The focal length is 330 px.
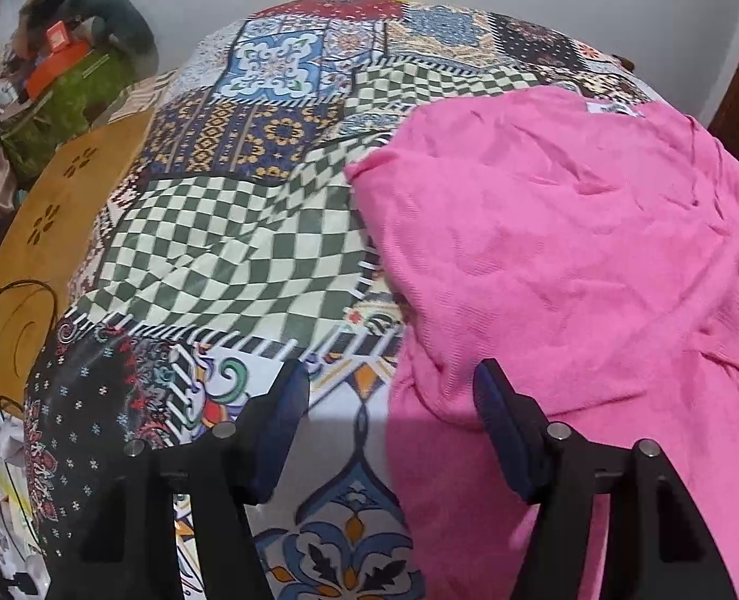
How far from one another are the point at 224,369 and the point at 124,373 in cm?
7.4

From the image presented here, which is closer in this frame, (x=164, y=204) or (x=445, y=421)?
(x=445, y=421)

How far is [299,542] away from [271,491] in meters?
0.05

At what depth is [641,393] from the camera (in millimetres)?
87

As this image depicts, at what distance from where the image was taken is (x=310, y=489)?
0.356 ft

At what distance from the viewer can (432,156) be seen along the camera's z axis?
6.20 inches

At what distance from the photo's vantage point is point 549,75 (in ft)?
0.79

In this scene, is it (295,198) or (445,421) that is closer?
(445,421)

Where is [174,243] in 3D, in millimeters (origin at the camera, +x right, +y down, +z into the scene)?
(-161, -44, 234)

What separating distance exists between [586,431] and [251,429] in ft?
0.35

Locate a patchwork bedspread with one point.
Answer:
(218,237)

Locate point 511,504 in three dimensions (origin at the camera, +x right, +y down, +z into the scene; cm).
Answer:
(4.5, 6.9, 8.6)

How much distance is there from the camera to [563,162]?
14.1 centimetres

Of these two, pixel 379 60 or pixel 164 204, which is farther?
pixel 379 60

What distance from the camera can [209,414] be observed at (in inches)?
5.06

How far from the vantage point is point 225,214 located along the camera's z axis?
10.17 inches

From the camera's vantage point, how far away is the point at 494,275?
11.6 cm

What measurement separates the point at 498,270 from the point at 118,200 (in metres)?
0.34
